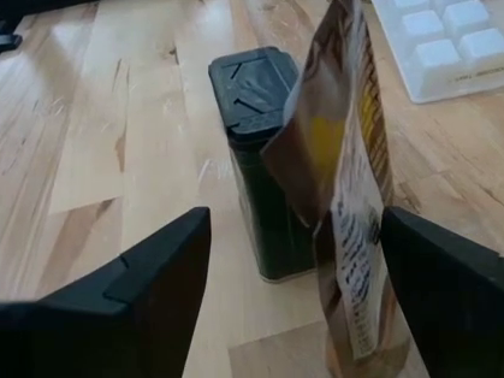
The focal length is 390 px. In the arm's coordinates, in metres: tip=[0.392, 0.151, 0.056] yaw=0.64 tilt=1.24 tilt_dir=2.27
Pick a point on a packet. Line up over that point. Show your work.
Packet: pixel (326, 155)
Where the gripper would land: (302, 226)
Gap right in the picture ≈ 0.009 m
Gap up in the picture ≈ -0.003 m
Picture right, in the arm's axes = (cos(yaw), sin(yaw)) = (cos(0.64), sin(0.64)) = (0.802, 0.597)
Picture up, in the arm's axes = (-sin(yaw), cos(yaw)) = (-0.597, 0.802)
Move = gap right × picture right + gap up × picture up = 0.009 × (0.802, 0.597) + (-0.003) × (-0.597, 0.802) = (0.009, 0.003) m
Target = tip + move = (0.392, 0.151) + (0.009, 0.003) = (0.401, 0.154) m
Distance to move = √(0.009² + 0.003²) = 0.009 m
Lined up before the move (within 0.02 m)? 0.009 < 0.02, so yes
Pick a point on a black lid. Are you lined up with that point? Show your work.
Black lid: pixel (254, 76)
Where the gripper would land: (302, 226)
Gap right in the picture ≈ -0.012 m
Gap up in the picture ≈ 0.060 m
Picture right, in the arm's axes = (cos(yaw), sin(yaw)) = (cos(0.64), sin(0.64)) = (0.802, 0.597)
Picture up, in the arm's axes = (-sin(yaw), cos(yaw)) = (-0.597, 0.802)
Move = gap right × picture right + gap up × picture up = -0.012 × (0.802, 0.597) + 0.060 × (-0.597, 0.802) = (-0.045, 0.041) m
Target = tip + move = (0.392, 0.151) + (-0.045, 0.041) = (0.347, 0.192) m
Distance to move = √((-0.045)² + 0.041²) = 0.061 m
Lined up (within 0.02 m)? 0.061 ≥ 0.02, so no
